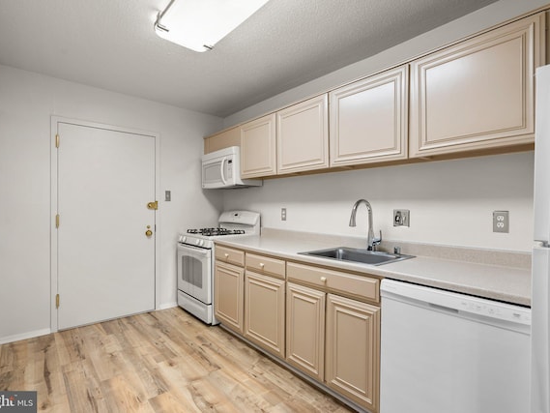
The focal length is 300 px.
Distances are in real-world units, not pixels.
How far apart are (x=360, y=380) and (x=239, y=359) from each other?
1063mm

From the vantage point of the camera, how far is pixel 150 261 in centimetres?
345

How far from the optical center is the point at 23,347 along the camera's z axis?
101 inches

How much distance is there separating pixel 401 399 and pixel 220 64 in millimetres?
2698

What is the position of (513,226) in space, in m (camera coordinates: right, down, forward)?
(1.32, 0.11, 1.61)

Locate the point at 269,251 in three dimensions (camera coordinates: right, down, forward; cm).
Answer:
(-4, 35, 227)

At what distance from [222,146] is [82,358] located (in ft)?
7.88

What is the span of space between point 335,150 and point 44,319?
10.1ft

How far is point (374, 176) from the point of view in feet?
7.54

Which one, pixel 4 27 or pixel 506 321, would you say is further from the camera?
pixel 4 27

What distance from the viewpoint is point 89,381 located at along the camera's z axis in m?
2.08

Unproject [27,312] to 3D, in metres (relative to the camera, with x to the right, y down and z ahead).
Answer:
(-2.26, 0.97, 2.73)

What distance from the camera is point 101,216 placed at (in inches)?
123

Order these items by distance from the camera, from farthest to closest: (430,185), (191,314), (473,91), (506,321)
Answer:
1. (191,314)
2. (430,185)
3. (473,91)
4. (506,321)

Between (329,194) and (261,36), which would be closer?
(261,36)

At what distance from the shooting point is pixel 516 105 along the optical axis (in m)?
1.38

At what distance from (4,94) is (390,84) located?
10.5ft

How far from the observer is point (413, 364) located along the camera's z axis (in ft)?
4.67

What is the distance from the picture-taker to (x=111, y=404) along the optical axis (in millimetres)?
1837

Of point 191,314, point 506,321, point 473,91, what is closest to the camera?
point 506,321

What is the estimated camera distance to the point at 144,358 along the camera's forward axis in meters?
2.39

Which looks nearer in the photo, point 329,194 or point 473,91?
point 473,91

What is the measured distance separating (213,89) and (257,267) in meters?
1.94
